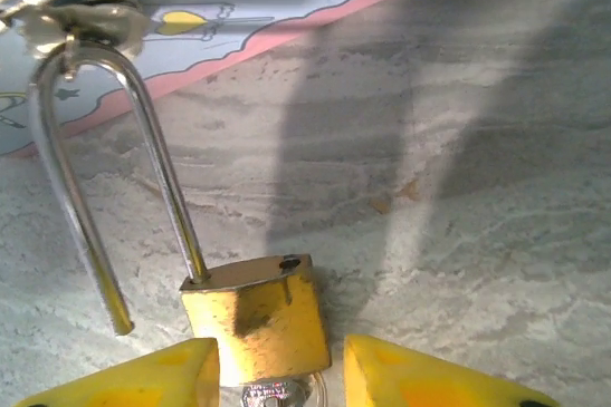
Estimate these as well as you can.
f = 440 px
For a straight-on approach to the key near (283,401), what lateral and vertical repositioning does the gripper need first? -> About 2 millimeters right and 23 millimeters down.
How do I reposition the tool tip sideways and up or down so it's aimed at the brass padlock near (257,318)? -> Correction is 4 millimeters left and 7 millimeters up.
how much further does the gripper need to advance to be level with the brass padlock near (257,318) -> 5 millimeters forward.
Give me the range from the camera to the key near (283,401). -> It's roughly 111 millimeters from the lens.
